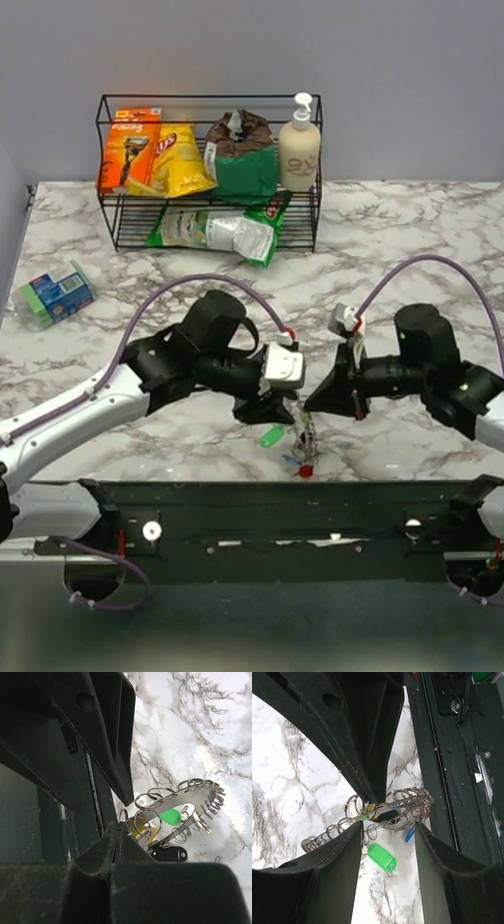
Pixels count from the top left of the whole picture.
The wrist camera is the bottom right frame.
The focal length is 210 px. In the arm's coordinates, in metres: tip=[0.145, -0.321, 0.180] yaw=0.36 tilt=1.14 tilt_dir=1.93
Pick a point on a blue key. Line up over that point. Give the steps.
Blue key: pixel (410, 834)
Going straight down, the gripper lands at: (393, 841)
Offset right in the image ≈ 0.025 m
Offset up in the image ≈ 0.010 m
Image right, in the arm's axes = (cos(yaw), sin(yaw)) = (cos(0.36), sin(0.36)) = (0.936, 0.352)
Image up, in the arm's axes = (-sin(yaw), cos(yaw)) = (-0.352, 0.936)
Move = offset right × image right + offset up × image up = 0.025 × (0.936, 0.352) + 0.010 × (-0.352, 0.936) = (0.020, 0.018) m
Goal = tip + move = (0.145, -0.321) + (0.020, 0.018) = (0.165, -0.303) m
Length of the move = √(0.020² + 0.018²) = 0.027 m
Lined up to begin with (within 0.02 m)? 0.027 ≥ 0.02, so no
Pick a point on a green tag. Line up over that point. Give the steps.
Green tag: pixel (381, 856)
Going straight down, the gripper lands at: (393, 841)
Offset right in the image ≈ -0.017 m
Offset up in the image ≈ -0.022 m
Image right, in the arm's axes = (cos(yaw), sin(yaw)) = (cos(0.36), sin(0.36)) = (0.936, 0.352)
Image up, in the arm's axes = (-sin(yaw), cos(yaw)) = (-0.352, 0.936)
Move = offset right × image right + offset up × image up = -0.017 × (0.936, 0.352) + (-0.022) × (-0.352, 0.936) = (-0.008, -0.027) m
Goal = tip + move = (0.145, -0.321) + (-0.008, -0.027) = (0.137, -0.348) m
Length of the move = √((-0.008)² + (-0.027)²) = 0.028 m
Lined up to begin with (within 0.02 m)? 0.028 ≥ 0.02, so no
